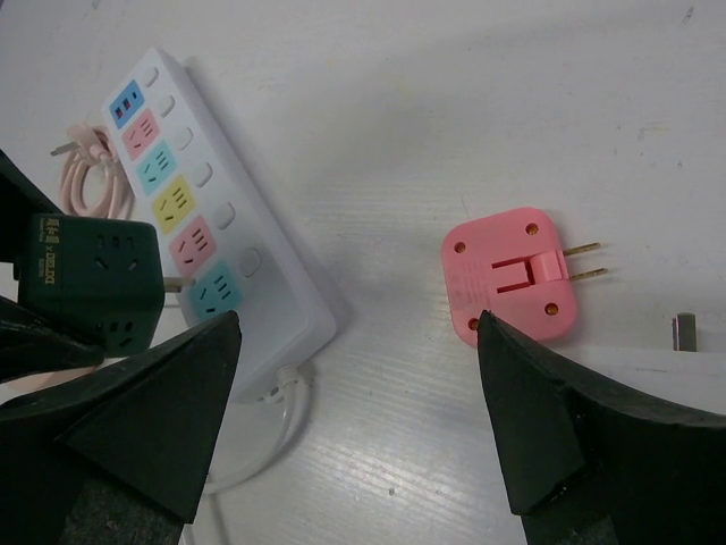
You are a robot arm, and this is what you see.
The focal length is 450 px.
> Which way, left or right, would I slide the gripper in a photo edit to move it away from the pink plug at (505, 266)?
Left
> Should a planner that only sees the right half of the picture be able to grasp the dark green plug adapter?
No
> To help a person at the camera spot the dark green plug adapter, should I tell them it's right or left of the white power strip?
Left
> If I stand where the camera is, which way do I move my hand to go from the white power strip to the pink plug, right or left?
Right
